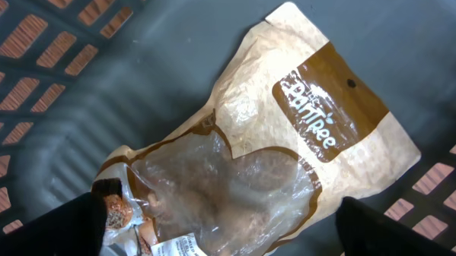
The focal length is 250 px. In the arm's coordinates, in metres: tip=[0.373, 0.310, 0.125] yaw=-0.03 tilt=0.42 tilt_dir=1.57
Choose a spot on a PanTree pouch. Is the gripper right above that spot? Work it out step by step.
PanTree pouch: at (293, 142)
Where the gripper would land: (219, 157)
Offset right in the picture ≈ 0.050 m
Offset up in the picture ≈ 0.015 m
Picture right, in the arm's axes = (cos(yaw), sin(yaw)) = (cos(-0.03), sin(-0.03)) = (1.000, -0.030)
Picture up, in the arm's axes = (-sin(yaw), cos(yaw)) = (0.030, 1.000)
Move = offset right × picture right + offset up × picture up = 0.050 × (1.000, -0.030) + 0.015 × (0.030, 1.000) = (0.050, 0.013) m
New position = tip + move = (0.373, 0.310) + (0.050, 0.013) = (0.423, 0.323) m
Distance to move = √(0.050² + 0.013²) = 0.052 m
Lined up (within 0.02 m)? 0.052 ≥ 0.02, so no
